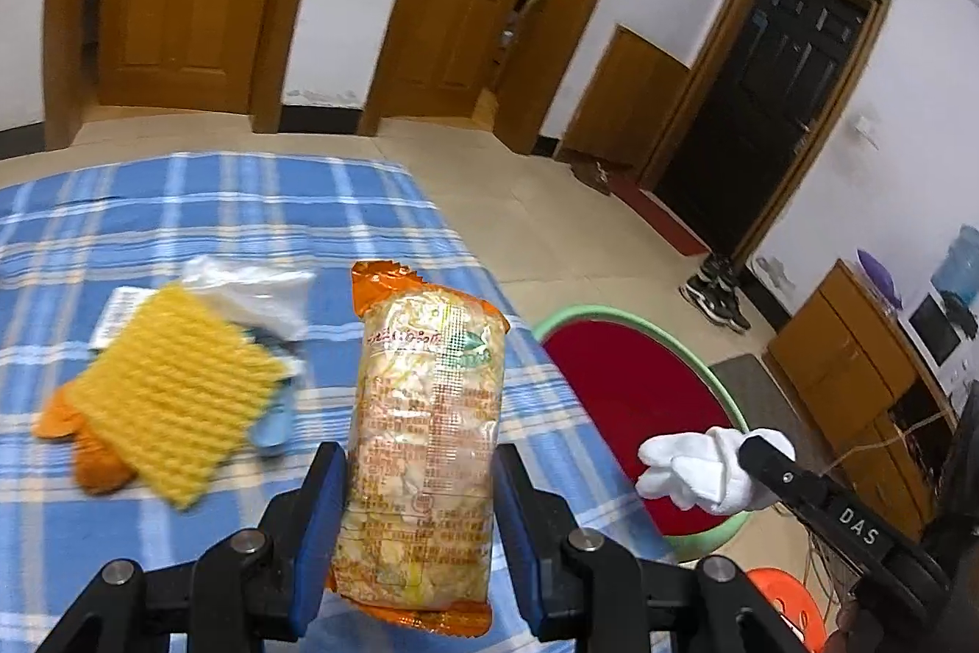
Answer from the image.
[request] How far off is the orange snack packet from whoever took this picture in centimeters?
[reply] ~11.0 centimeters
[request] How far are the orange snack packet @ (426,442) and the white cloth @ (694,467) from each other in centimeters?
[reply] ~15.9 centimeters
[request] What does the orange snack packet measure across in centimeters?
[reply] ~3.7 centimeters
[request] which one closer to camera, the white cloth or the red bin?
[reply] the white cloth
